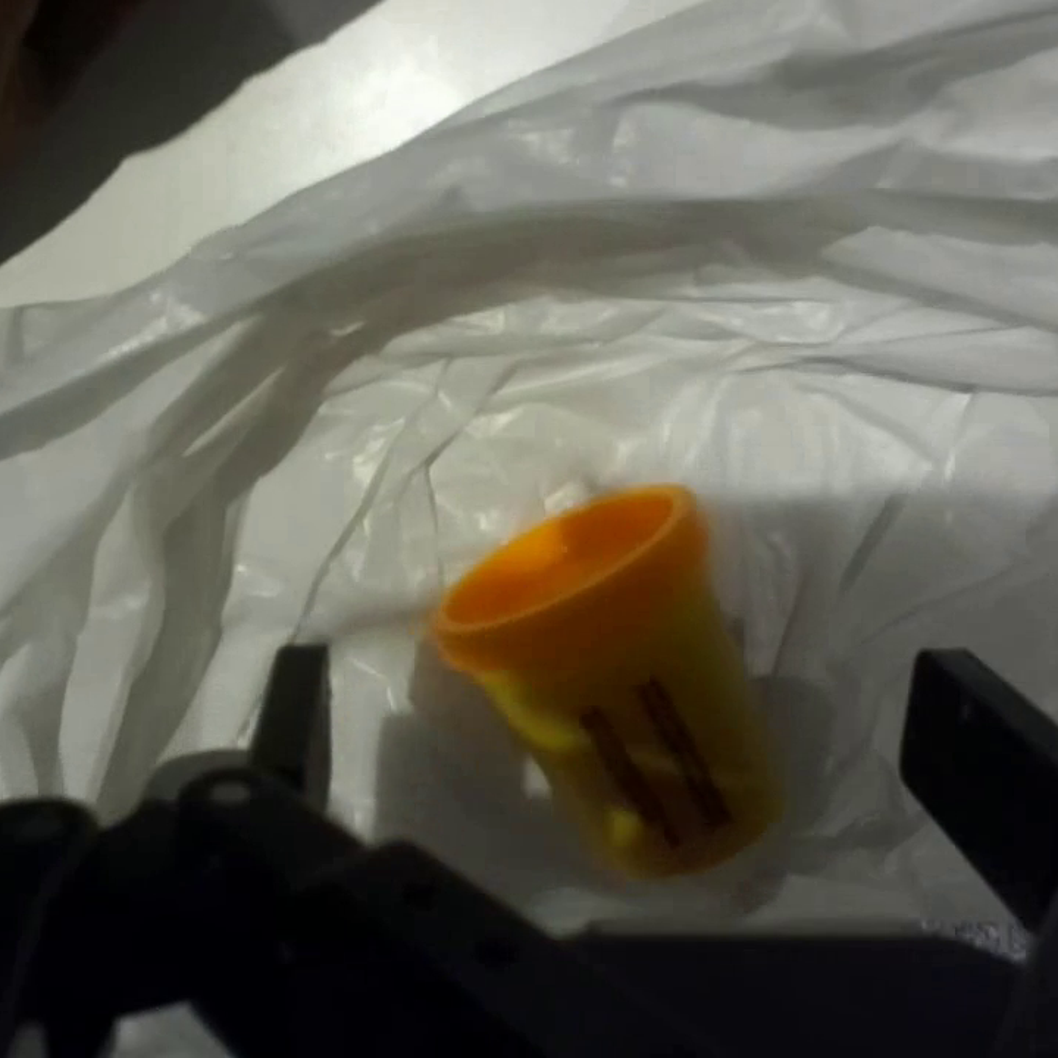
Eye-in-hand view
<question>Figure out the length of the yellow cup at (634, 704).</question>
<answer>6.6 centimeters</answer>
<question>Let's figure out how wide the yellow cup at (634, 704) is.</question>
<answer>4.0 centimeters</answer>
<question>How far back from the lens is the yellow cup at (634, 704)?</question>
<answer>17.1 centimeters</answer>
